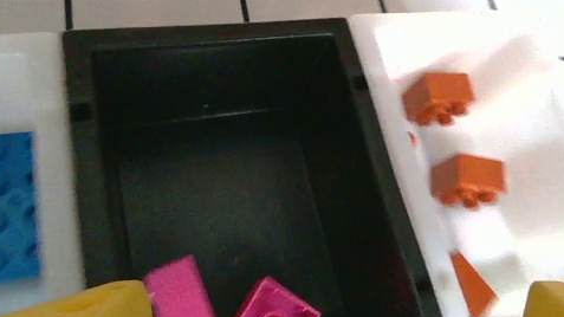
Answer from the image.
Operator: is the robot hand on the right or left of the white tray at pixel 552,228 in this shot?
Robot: left
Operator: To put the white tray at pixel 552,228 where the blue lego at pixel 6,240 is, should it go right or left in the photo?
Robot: left
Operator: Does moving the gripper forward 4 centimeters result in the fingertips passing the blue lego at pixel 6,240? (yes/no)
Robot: no
